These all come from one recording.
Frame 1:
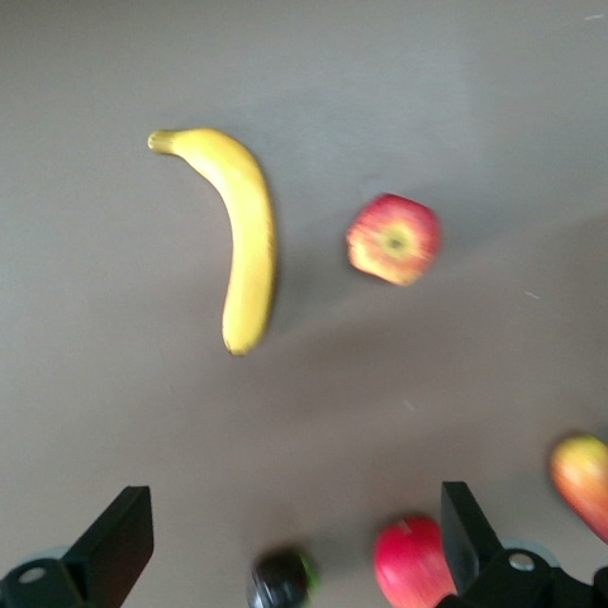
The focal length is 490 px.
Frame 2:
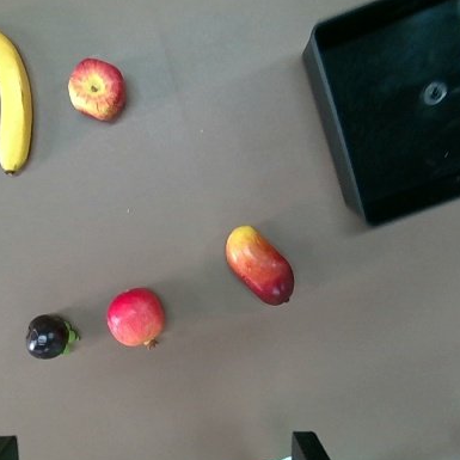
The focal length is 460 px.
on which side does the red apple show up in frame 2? Left.
